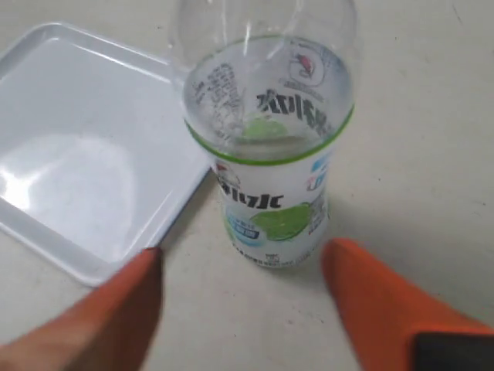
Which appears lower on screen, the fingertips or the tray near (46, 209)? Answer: The fingertips.
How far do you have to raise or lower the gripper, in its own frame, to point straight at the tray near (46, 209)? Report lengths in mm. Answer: Down by 63 mm.
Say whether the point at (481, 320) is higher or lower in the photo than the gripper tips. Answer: Lower.
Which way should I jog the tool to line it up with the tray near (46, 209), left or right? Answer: Left.
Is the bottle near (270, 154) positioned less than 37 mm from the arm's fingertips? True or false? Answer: False.
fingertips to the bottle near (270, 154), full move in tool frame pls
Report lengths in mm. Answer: Right by 8 mm, up by 27 mm, forward by 40 mm.
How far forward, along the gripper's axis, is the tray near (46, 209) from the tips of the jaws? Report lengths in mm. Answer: 179 mm.
